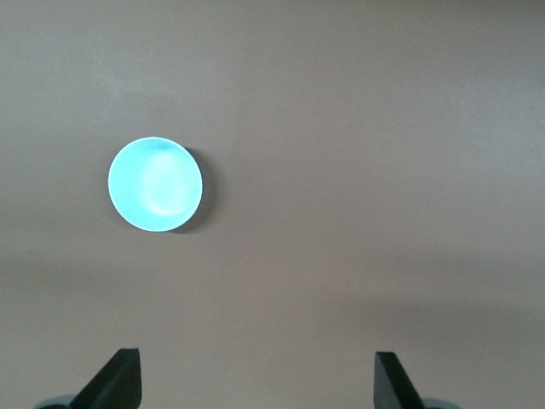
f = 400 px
How far is the spot at <318, 289> from where the picture was taken?
Answer:
22.1 inches
How far is the spot at <307, 366> from me, looking through this camera?
Answer:
22.6 inches
What's the z-distance of the spot at <308, 148> from the camera?
Answer:
21.2 inches
What depth does the camera see the spot at <221, 371> at?
Answer:
23.0 inches
